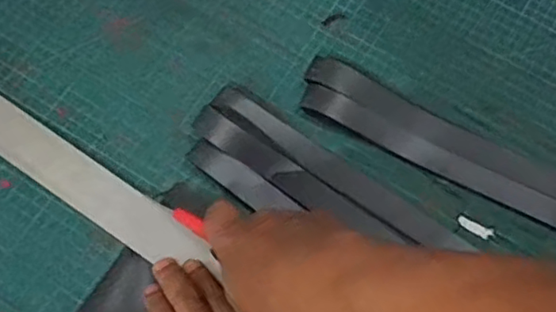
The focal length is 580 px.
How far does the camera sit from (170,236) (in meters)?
0.461

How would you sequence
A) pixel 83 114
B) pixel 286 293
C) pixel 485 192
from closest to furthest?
pixel 286 293 < pixel 485 192 < pixel 83 114

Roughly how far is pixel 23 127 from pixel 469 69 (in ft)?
1.244

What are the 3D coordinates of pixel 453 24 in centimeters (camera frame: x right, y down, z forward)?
(15.9, -12.0, 51.0)

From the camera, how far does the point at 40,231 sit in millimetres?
481

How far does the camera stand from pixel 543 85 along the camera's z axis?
1.594ft

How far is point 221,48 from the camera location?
51.9 cm

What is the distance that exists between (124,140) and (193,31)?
11.4 cm

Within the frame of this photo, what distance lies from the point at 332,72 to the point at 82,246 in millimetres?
242

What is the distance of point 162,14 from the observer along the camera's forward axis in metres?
0.533

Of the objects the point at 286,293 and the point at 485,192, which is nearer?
the point at 286,293

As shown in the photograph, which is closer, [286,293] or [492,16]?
[286,293]

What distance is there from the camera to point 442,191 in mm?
463

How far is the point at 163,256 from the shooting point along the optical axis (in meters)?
0.460

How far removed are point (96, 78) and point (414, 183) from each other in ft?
0.942

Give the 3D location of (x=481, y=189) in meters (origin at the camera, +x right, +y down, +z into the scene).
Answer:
(0.166, 0.028, 0.461)

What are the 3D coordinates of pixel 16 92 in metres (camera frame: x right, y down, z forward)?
(-0.219, -0.054, 0.513)

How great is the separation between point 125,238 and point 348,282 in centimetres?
23.7

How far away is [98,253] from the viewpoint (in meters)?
0.472

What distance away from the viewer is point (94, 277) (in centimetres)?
46.8

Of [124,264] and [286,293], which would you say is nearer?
[286,293]

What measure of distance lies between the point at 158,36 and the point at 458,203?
11.78 inches

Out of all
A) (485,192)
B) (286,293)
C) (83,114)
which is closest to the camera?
(286,293)
